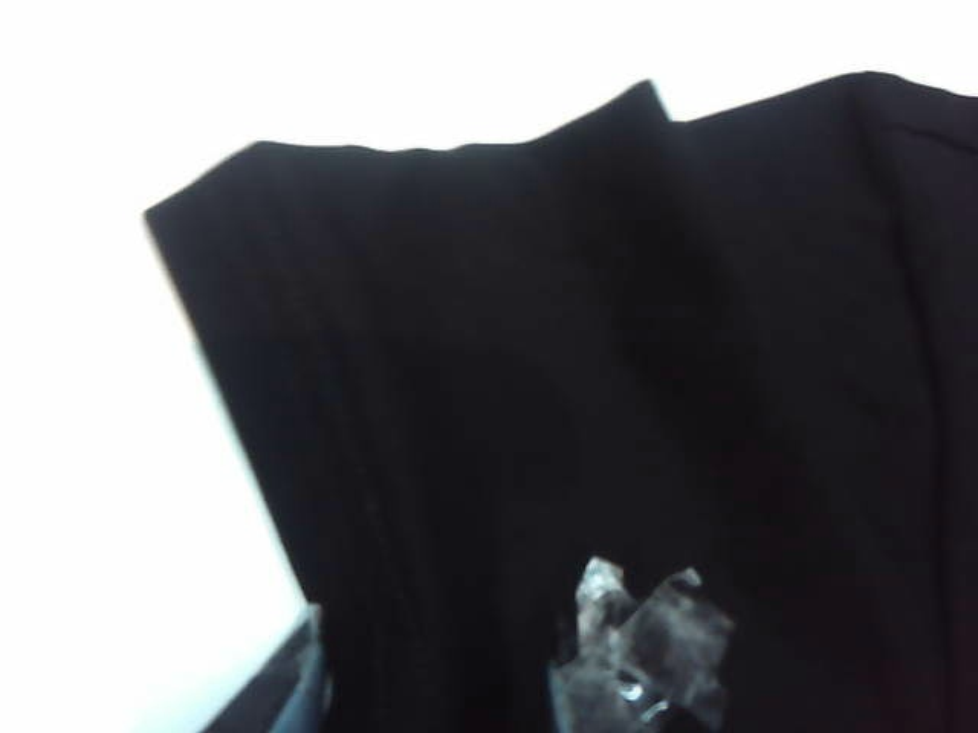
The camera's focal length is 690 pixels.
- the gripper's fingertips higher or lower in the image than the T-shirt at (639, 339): lower
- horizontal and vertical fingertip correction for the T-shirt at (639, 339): right by 3.5 centimeters / up by 1.9 centimeters
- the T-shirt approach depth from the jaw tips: 5.6 centimeters
